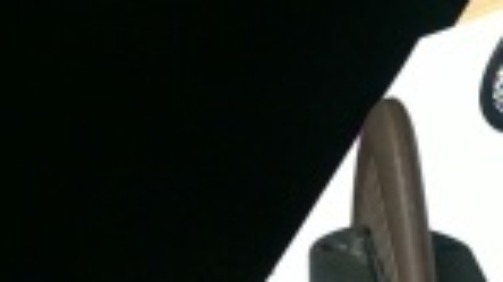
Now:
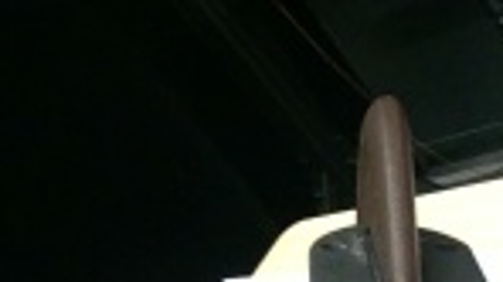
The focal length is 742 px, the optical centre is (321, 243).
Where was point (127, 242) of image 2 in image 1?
[315, 52]
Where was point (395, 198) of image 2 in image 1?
moved
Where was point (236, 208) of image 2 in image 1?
[423, 8]
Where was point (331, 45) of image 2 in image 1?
out of view
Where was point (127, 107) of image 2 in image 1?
out of view
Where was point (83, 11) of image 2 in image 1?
out of view
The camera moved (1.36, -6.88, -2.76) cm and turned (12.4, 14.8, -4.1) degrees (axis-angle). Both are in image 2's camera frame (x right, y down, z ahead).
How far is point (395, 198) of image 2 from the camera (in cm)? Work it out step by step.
In image 1: it moved, so can't triangulate
Estimated depth ≈ 10.2 cm
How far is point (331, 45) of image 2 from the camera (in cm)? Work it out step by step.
In image 1: out of view, so can't triangulate
Estimated depth ≈ 160.1 cm
